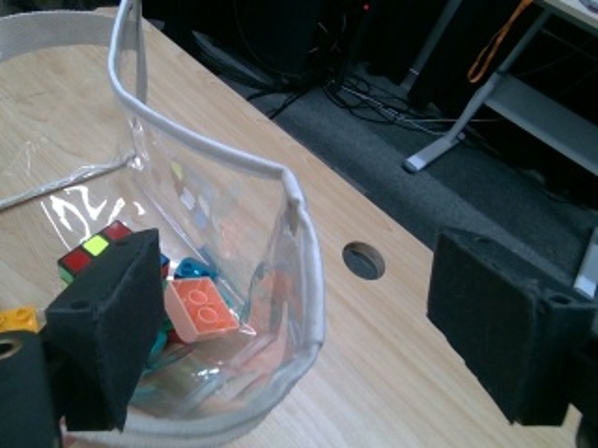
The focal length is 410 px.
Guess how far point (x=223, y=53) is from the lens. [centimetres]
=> Maybe 175.6 cm.
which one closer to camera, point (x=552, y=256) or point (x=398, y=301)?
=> It's point (x=398, y=301).
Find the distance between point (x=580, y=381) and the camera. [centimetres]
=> That's 6.9 cm.
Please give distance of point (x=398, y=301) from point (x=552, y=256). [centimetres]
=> approx 155.7 cm
